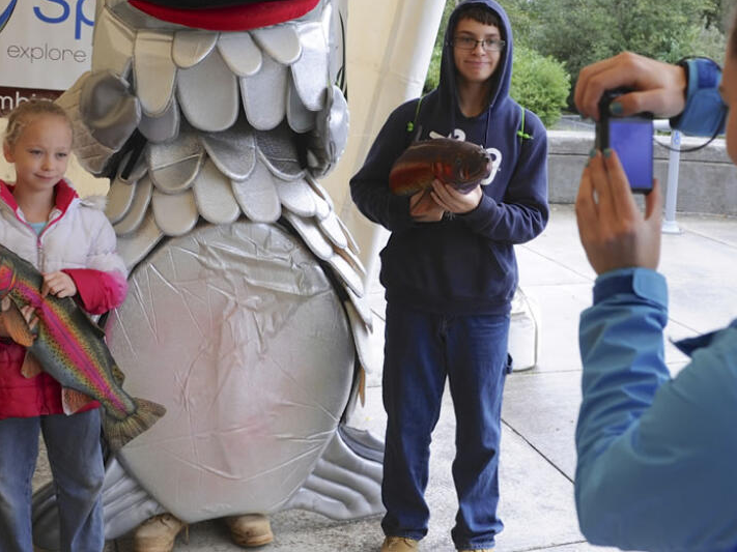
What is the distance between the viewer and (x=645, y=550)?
88cm

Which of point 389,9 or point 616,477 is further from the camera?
point 389,9

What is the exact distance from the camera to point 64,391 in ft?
8.12

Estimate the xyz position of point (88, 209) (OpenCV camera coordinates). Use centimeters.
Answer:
(-67, -16, 253)

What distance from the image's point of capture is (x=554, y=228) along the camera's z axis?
8489 millimetres

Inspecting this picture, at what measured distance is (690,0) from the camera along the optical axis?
20612 mm

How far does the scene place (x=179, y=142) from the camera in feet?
8.87

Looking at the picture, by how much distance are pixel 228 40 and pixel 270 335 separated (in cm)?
76

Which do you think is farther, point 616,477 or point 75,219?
point 75,219

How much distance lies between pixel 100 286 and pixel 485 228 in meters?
0.93

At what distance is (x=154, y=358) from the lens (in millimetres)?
2711

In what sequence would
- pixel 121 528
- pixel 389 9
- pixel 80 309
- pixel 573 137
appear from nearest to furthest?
pixel 80 309
pixel 121 528
pixel 389 9
pixel 573 137

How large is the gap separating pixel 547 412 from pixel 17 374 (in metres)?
2.29

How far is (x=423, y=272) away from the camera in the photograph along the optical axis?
106 inches

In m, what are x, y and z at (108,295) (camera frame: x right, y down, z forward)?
(-0.60, 0.04, 2.48)

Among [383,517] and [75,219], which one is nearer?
[75,219]

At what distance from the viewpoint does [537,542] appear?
302 cm

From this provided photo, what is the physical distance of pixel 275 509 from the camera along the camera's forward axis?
2941 millimetres

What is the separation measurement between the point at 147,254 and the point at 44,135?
0.44 metres

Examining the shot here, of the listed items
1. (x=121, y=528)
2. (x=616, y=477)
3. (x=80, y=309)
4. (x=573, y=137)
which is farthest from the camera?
(x=573, y=137)

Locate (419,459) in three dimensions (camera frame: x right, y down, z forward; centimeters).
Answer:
(14, 50, 282)

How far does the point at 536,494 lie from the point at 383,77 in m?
1.74

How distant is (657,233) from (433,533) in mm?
2242
